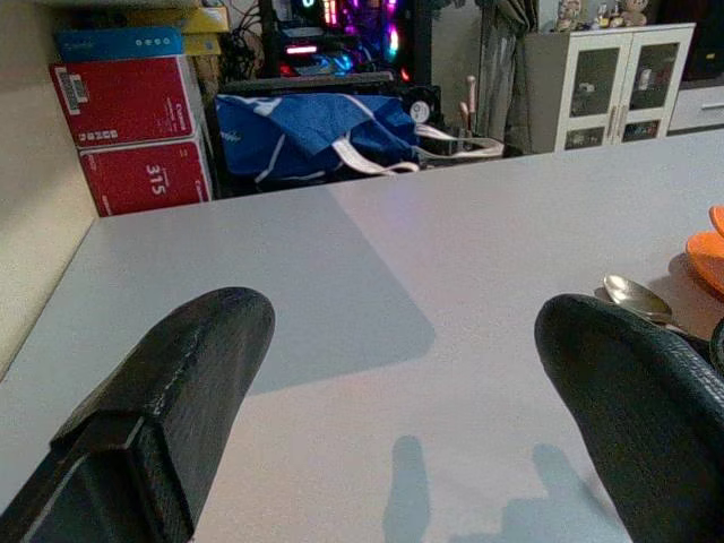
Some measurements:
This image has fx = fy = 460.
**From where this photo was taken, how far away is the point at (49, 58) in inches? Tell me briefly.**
Close to 22.0 inches.

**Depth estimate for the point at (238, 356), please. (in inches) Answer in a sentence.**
The depth is 3.5 inches.

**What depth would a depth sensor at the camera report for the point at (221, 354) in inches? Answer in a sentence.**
The camera is 3.1 inches from the point at (221, 354).

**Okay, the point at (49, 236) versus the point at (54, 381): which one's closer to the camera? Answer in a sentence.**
The nearer one is the point at (54, 381).

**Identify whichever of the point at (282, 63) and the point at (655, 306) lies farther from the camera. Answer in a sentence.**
The point at (282, 63) is further away.

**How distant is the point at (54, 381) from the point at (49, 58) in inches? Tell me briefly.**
Close to 17.3 inches.

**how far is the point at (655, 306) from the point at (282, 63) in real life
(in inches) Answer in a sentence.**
The distance is about 40.4 inches.

